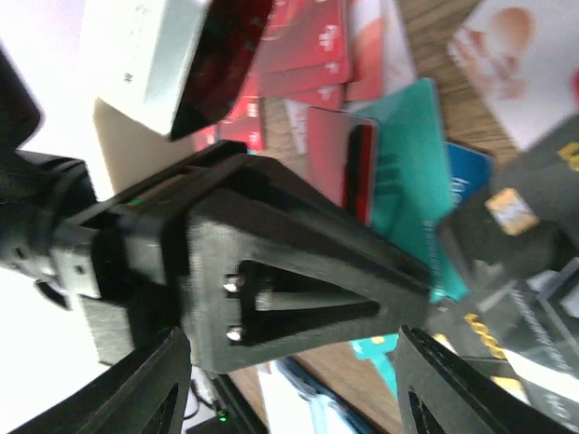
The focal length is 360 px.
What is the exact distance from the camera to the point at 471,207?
109 mm

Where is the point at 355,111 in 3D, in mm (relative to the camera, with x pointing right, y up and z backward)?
(27, 43, -148)

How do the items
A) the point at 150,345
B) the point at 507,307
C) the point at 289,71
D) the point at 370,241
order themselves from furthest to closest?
1. the point at 289,71
2. the point at 370,241
3. the point at 507,307
4. the point at 150,345

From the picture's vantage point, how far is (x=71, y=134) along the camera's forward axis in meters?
0.648

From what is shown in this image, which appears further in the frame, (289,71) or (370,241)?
(289,71)

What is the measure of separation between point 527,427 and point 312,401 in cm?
19.4

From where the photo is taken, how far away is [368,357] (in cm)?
17.8

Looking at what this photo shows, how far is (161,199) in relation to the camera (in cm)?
10.9

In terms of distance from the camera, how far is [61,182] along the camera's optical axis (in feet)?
0.452

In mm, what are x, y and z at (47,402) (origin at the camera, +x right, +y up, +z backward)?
(-442, -339, -652)

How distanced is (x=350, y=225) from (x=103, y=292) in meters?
0.081

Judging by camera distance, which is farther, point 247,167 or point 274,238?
point 247,167

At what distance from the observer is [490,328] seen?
0.111 metres

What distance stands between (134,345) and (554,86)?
0.130 meters

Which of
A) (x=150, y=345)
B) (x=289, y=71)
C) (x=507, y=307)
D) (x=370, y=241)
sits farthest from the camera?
(x=289, y=71)

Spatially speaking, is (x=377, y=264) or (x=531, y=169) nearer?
(x=531, y=169)

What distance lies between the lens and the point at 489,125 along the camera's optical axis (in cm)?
10.2

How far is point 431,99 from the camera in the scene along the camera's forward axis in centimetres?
11.5

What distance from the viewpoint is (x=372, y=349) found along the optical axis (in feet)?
0.562

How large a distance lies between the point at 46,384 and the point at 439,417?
0.788 meters

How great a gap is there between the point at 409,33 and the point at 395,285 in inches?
3.23

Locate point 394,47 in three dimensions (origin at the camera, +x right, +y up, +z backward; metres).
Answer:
(0.036, 0.058, -0.125)

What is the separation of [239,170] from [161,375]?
2.99 inches
